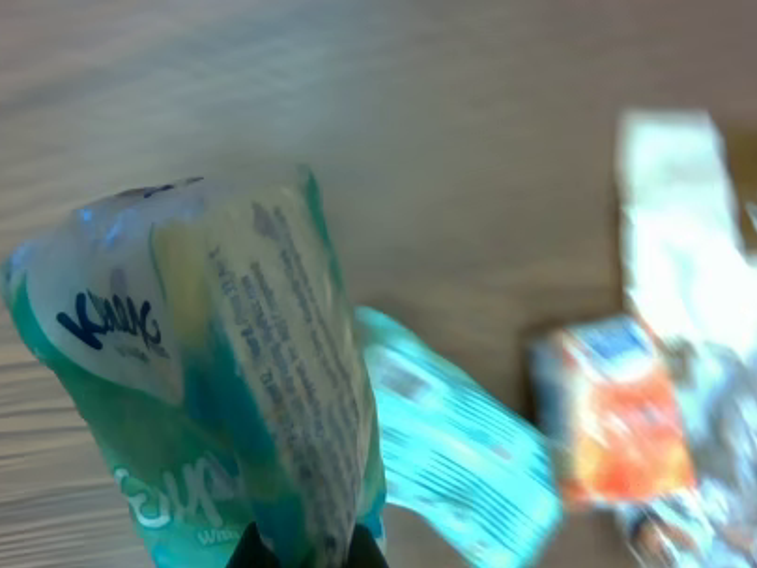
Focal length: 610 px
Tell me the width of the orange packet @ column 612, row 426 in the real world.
5.4 cm

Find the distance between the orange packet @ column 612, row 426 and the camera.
24.7 cm

